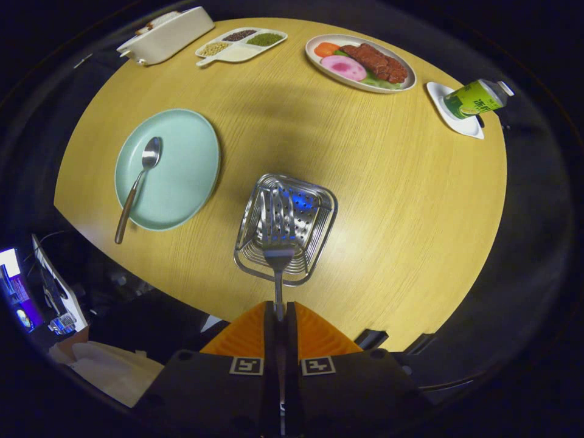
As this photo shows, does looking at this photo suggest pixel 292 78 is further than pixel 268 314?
Yes

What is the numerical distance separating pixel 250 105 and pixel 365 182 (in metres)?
0.213

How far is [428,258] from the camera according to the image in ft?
0.896

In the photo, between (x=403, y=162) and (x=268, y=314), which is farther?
(x=403, y=162)

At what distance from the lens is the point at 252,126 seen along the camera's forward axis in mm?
255

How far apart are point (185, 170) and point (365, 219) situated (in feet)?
0.896

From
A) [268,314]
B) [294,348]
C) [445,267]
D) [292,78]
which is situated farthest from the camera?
[445,267]

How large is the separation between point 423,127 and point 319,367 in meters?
0.372

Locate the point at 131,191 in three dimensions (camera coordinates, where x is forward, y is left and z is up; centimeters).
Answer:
(23.3, 24.8, 5.2)

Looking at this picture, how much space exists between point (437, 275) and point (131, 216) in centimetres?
54.0

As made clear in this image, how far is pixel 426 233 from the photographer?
10.54 inches

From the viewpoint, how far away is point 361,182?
26.1 centimetres

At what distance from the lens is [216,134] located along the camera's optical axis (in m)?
0.256

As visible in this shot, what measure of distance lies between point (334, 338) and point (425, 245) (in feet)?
0.888

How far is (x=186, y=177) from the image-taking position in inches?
10.24

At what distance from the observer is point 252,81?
24.4cm

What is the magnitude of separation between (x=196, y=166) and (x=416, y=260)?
0.378 meters

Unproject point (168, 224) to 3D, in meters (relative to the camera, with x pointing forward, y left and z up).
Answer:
(0.260, 0.185, -0.008)

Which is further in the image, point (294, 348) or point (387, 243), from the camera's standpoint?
point (387, 243)

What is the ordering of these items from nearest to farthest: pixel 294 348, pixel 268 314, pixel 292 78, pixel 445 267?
1. pixel 294 348
2. pixel 268 314
3. pixel 292 78
4. pixel 445 267

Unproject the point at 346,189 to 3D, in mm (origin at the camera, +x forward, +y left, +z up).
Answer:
(263, -74, 47)

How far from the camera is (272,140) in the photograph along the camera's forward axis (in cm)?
25.7

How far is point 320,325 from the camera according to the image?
10.0 cm
